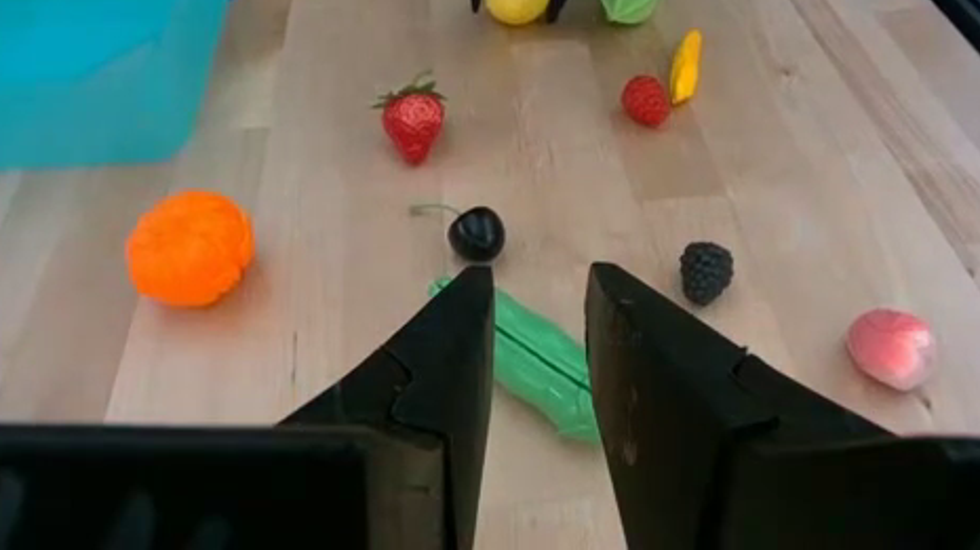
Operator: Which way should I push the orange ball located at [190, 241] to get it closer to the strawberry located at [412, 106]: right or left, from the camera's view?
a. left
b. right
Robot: b.
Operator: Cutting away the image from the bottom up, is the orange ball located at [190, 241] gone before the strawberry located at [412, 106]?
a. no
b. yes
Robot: b.
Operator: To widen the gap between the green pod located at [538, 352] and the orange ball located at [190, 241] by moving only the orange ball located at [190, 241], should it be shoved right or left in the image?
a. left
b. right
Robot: a.
